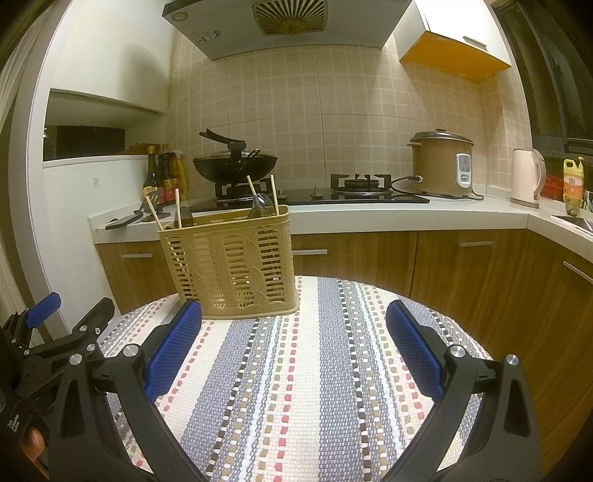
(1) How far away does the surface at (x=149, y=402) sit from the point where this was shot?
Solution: About 1.6 inches.
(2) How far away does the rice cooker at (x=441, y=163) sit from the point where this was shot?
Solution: About 25.6 inches.
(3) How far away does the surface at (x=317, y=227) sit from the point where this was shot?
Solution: About 19.3 inches.
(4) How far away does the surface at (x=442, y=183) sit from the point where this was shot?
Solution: About 26.5 inches.
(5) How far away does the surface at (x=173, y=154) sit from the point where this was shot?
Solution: About 35.4 inches.
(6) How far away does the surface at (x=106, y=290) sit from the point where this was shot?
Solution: About 23.7 inches.
